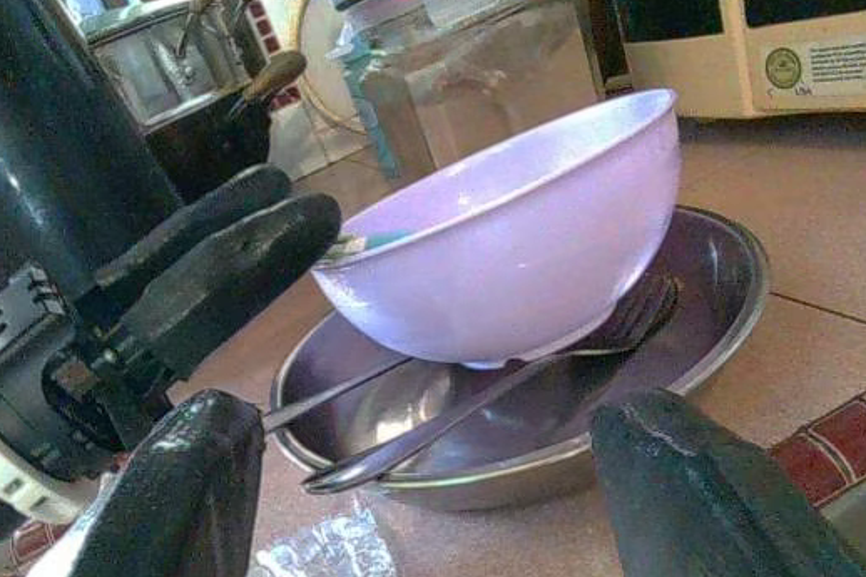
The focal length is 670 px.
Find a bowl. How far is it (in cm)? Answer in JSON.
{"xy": [517, 250], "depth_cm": 19.2}
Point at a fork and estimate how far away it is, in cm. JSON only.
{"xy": [642, 310], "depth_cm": 25.5}
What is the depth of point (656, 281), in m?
0.261
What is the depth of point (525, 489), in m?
0.183
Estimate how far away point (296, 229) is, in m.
0.197
